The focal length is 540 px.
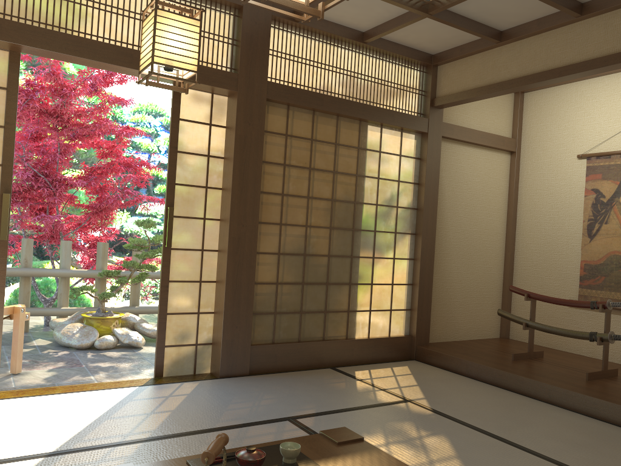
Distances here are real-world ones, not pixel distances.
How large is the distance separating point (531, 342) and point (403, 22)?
3076 mm

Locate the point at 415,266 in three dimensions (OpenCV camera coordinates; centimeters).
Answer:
(104, 33, 532)

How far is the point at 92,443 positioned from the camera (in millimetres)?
2771

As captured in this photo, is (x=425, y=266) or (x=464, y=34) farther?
(x=425, y=266)

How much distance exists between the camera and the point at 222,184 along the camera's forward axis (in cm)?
432

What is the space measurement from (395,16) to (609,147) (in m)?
2.51

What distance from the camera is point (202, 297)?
14.1 feet

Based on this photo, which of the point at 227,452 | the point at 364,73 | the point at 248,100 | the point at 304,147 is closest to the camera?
the point at 227,452

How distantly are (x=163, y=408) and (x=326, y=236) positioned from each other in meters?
2.05

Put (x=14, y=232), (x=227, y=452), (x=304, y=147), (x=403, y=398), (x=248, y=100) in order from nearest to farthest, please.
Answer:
(x=227, y=452) → (x=403, y=398) → (x=248, y=100) → (x=304, y=147) → (x=14, y=232)

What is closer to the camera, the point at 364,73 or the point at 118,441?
the point at 118,441

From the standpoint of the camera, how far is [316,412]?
11.4 feet

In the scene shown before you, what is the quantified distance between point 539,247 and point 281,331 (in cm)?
305

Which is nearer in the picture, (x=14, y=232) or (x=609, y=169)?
(x=609, y=169)

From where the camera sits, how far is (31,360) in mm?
4725

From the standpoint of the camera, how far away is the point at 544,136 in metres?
5.80

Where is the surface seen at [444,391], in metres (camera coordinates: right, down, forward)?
(1.04, 1.23, 4.16)

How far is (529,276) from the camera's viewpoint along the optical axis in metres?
5.86

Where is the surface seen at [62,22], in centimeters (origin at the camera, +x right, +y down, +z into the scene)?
(-165, -140, 358)

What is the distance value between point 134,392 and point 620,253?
14.5 ft

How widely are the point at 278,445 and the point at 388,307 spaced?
3.29 metres

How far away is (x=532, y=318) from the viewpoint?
498 cm

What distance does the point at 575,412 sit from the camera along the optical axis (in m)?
3.82
